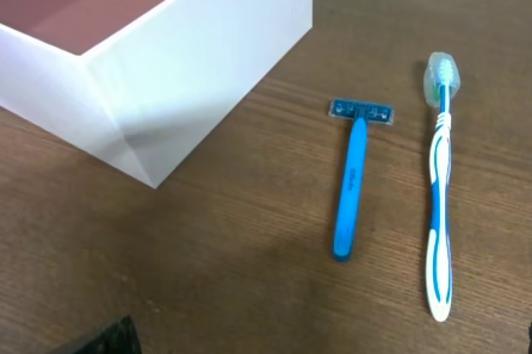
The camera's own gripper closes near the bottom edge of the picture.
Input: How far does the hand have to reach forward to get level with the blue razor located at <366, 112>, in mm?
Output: Still 189 mm.
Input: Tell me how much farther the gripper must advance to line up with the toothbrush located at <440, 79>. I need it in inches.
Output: Roughly 8 in ahead of the tips.
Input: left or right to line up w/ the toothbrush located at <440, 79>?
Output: Hmm, right.
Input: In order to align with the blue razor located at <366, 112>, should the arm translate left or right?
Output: Right, no doubt.
